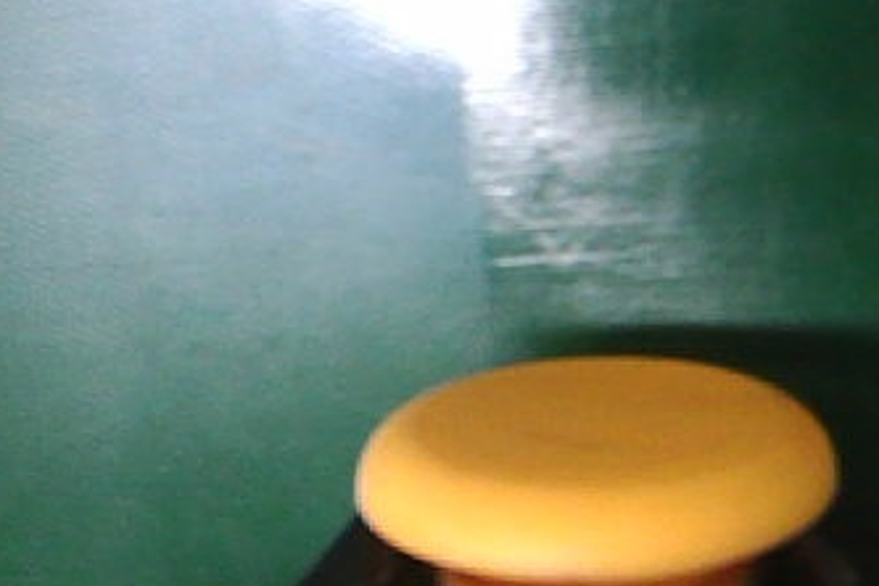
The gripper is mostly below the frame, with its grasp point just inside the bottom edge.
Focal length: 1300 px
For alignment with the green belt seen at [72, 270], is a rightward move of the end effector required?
no
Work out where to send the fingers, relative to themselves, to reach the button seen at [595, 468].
0.3cm to the left; 2.2cm up; 1.9cm back
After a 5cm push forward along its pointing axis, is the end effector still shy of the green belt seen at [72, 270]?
no
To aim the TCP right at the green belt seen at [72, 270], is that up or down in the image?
up
